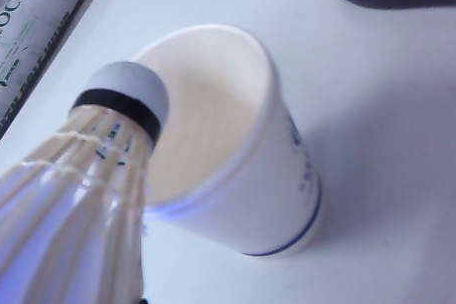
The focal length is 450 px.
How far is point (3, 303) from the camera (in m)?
0.070
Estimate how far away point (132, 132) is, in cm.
11.0
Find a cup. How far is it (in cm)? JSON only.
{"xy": [250, 163], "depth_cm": 13.4}
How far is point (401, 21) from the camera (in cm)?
23.0
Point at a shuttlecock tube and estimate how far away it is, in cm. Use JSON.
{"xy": [3, 63], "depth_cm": 47.4}
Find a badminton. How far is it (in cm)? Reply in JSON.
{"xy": [47, 266], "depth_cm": 7.6}
